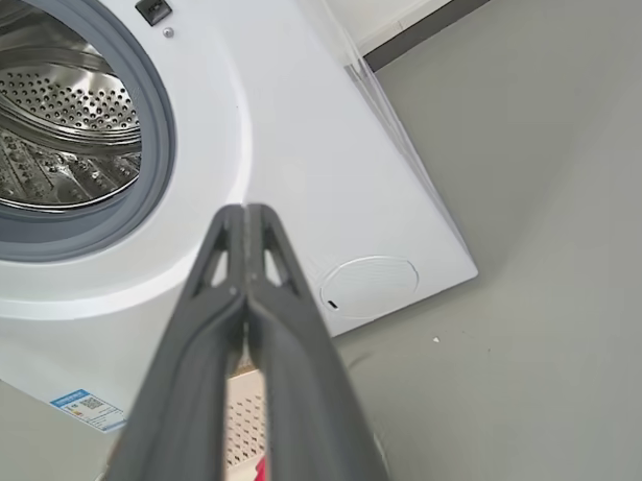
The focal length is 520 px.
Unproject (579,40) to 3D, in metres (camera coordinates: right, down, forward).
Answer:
(0.394, -0.310, 0.831)

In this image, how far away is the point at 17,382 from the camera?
673 millimetres

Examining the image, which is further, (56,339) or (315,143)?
(56,339)

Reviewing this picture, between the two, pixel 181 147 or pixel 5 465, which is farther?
pixel 5 465

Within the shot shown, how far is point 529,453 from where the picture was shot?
0.541m

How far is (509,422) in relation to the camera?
567 millimetres

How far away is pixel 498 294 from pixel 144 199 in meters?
0.423

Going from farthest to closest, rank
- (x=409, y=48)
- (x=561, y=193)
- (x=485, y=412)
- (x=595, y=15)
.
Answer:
(x=409, y=48)
(x=595, y=15)
(x=561, y=193)
(x=485, y=412)

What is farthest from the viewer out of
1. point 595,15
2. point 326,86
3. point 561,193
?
point 595,15

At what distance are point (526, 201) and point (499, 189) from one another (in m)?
0.045

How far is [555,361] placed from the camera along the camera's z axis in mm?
579

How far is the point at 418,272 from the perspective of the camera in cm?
62.3

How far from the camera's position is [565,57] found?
2.701 feet

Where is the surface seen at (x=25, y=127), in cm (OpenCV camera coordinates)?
(-51.7, -19.6, 82.3)

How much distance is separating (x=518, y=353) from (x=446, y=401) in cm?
9.3

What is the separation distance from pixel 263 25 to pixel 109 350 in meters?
0.465

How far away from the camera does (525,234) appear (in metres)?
0.683

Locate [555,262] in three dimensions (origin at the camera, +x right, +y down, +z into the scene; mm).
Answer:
(263, 22, 641)

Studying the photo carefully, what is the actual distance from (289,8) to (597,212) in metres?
0.457

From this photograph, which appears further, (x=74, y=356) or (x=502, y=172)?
(x=502, y=172)

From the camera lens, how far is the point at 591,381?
55.1cm

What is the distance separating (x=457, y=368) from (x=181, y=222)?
35.1 cm

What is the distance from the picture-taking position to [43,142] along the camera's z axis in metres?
0.833
